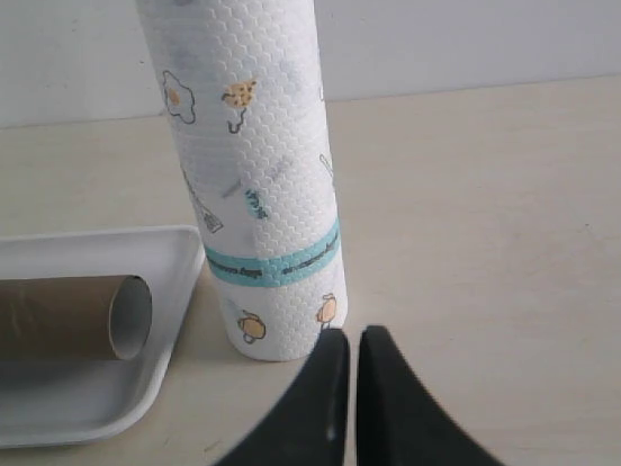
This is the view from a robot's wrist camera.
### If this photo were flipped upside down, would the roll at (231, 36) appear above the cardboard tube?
no

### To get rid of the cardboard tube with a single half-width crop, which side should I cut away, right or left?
left

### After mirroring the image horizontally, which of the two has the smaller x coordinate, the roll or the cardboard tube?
the roll

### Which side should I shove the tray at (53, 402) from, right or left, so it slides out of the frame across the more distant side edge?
left

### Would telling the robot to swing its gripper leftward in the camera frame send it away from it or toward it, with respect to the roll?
toward it

